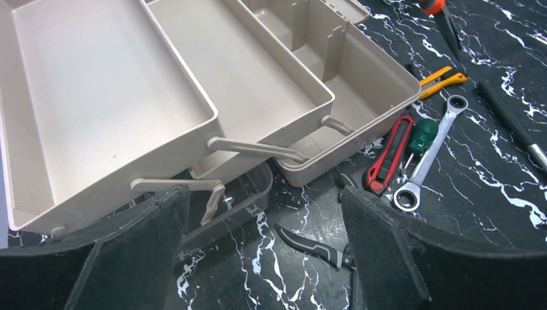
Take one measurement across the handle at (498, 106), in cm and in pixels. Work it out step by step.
Physical size ≈ 12.3 cm
Edge pixels: (479, 83), (531, 144)
Apparent size = √((531 - 479)² + (144 - 83)²) = 80 px
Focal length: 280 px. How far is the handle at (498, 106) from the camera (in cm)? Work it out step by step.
Depth = focal length · physical size / apparent size = 280 · 12.3 / 80 = 43.0 cm
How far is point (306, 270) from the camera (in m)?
0.376
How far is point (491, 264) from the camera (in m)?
0.050
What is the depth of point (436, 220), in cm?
38.6
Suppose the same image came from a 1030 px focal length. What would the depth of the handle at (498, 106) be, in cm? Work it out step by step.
Depth = focal length · physical size / apparent size = 1030 · 12.3 / 80 = 158.4 cm
